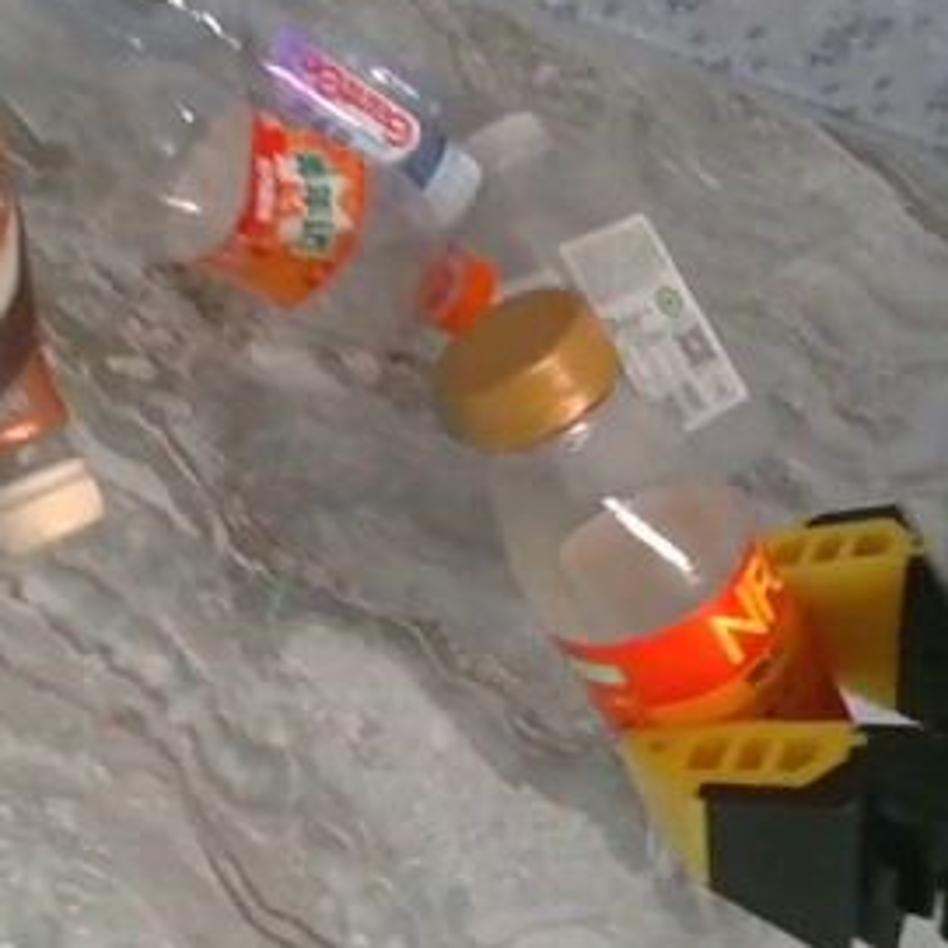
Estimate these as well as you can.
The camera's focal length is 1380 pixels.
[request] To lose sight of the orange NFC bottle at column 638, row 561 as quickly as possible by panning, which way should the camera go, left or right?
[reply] left
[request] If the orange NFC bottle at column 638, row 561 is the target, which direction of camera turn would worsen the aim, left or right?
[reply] left
